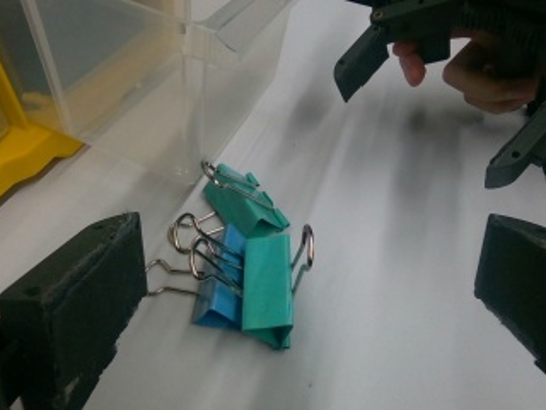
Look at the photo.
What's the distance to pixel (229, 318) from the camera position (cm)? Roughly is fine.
Around 15 cm
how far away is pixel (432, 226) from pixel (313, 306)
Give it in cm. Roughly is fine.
Around 9 cm
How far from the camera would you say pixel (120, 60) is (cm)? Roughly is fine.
Around 14 cm
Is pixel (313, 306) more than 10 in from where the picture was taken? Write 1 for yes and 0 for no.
0
